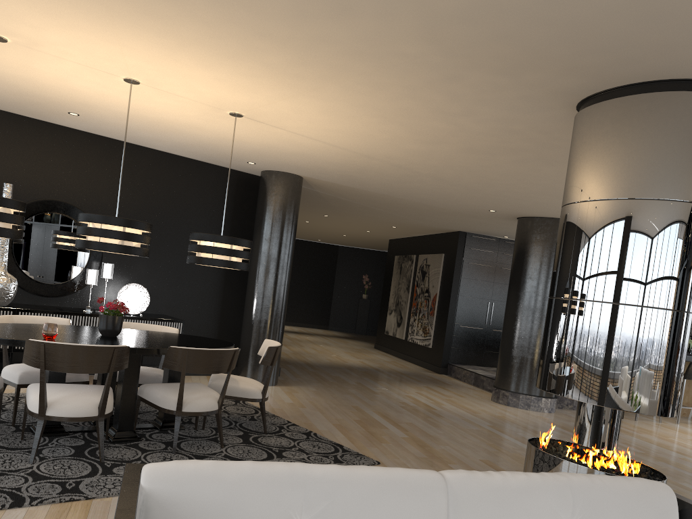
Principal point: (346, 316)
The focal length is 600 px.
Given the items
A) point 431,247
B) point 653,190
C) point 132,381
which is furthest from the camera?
point 431,247

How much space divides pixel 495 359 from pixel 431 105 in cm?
811

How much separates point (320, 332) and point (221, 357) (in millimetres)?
13423

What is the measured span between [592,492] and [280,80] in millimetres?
3286

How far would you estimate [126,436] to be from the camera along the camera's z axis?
4.51m

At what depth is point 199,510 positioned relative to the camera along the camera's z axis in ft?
5.56

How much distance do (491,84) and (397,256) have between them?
10.4 m

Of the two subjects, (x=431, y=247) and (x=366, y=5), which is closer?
(x=366, y=5)

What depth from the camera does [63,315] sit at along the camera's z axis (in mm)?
6131

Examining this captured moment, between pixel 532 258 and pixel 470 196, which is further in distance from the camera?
pixel 532 258

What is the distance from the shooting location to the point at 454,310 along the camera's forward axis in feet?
37.1

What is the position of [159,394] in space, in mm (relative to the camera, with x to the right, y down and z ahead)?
(-1393, 586, 4462)

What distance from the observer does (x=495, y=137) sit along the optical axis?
15.8 feet

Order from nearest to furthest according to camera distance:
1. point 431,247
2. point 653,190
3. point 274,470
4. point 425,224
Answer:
point 274,470
point 653,190
point 425,224
point 431,247

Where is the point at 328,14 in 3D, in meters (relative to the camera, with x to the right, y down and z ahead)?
(-0.09, -1.53, 3.02)

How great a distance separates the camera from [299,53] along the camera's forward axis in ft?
11.7

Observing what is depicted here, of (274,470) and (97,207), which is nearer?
(274,470)

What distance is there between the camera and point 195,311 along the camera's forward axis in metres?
7.69

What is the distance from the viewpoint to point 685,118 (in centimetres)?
323

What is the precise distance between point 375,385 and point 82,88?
5593mm

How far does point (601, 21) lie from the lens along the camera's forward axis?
8.97 feet

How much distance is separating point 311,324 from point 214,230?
448 inches

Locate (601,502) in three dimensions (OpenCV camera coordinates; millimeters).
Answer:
(910, 661, 2122)
